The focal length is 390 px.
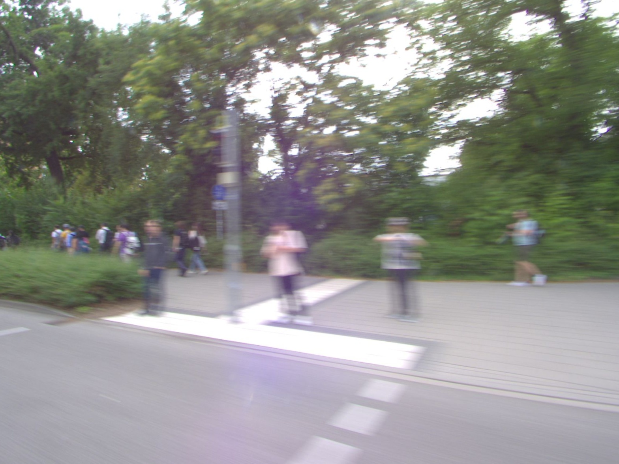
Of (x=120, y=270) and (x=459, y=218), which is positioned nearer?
(x=120, y=270)

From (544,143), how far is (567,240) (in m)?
7.20

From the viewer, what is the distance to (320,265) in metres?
12.0

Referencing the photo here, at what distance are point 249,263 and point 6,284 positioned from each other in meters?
6.70

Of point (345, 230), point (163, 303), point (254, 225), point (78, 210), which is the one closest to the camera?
point (163, 303)

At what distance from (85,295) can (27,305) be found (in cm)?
152

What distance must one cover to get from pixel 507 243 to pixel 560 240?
58.8 inches

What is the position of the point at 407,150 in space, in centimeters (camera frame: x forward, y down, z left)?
(1247, -247, -308)

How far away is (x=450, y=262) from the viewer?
10702 millimetres

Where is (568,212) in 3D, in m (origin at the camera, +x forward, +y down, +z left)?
(13.96, -0.66, -8.98)

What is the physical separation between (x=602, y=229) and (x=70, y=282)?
14.5 m

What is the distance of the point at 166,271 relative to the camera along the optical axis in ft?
23.5

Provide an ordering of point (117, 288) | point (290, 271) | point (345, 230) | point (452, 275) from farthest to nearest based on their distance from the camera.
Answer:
point (345, 230) > point (452, 275) > point (117, 288) > point (290, 271)

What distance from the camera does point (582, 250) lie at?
1116 cm

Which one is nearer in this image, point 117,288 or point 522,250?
point 117,288

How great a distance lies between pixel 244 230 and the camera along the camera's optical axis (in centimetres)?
1546

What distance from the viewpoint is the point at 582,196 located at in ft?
44.9

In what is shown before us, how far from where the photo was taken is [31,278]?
26.8 ft

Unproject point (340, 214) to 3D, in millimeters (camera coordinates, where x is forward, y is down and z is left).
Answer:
(12559, -525, -969)

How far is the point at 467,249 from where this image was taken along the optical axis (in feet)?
36.4

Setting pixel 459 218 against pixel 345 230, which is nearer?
pixel 459 218

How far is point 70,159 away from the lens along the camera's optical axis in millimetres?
26673

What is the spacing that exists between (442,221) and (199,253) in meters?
8.09
